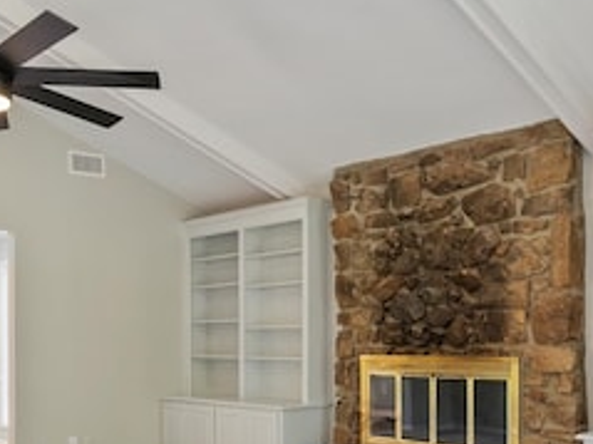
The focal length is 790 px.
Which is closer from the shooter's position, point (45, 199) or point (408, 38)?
point (408, 38)

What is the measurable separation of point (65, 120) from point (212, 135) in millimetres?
1434

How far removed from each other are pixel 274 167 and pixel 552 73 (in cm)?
278

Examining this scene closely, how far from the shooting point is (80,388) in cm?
689

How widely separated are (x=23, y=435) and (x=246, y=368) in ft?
6.83

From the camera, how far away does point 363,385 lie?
6.19 m

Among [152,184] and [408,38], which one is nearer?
[408,38]

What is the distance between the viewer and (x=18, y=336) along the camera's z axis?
6583 mm

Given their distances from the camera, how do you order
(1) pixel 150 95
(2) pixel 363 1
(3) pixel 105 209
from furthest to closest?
(3) pixel 105 209 > (1) pixel 150 95 > (2) pixel 363 1

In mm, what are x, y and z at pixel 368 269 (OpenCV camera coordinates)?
(558, 392, 6277)

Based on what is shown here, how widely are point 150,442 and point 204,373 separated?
0.90 metres

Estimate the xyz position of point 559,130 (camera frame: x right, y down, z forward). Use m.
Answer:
(1.65, -0.55, 5.24)

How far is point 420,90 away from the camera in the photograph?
5402 mm

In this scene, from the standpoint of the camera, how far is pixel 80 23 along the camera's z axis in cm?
559

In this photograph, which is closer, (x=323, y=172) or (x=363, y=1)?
(x=363, y=1)

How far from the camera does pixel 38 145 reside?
273 inches

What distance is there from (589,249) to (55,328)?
14.4 ft

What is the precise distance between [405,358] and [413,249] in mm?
818

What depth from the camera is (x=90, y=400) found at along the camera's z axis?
694 cm

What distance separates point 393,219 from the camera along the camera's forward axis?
20.2 ft

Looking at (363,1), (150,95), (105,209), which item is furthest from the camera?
(105,209)

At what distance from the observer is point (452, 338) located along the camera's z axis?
5.56 m

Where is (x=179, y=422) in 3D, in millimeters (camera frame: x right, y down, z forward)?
(-1110, 1906, 7198)
